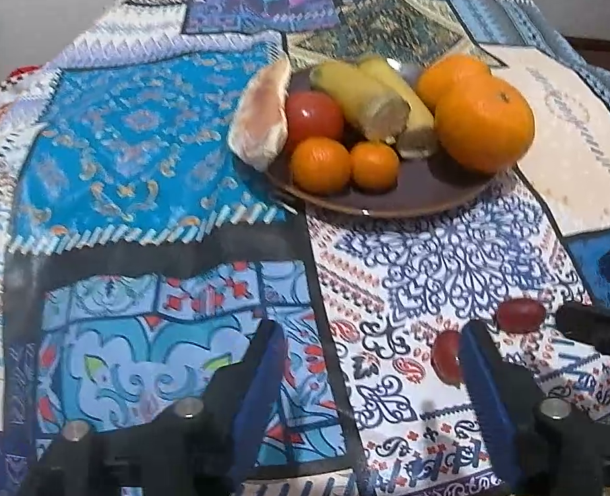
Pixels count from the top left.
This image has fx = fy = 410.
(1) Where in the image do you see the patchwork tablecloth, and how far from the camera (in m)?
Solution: (123, 144), 0.290 meters
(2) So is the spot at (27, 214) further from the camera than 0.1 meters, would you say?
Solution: Yes.
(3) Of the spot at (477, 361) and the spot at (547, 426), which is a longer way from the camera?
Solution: spot at (477, 361)
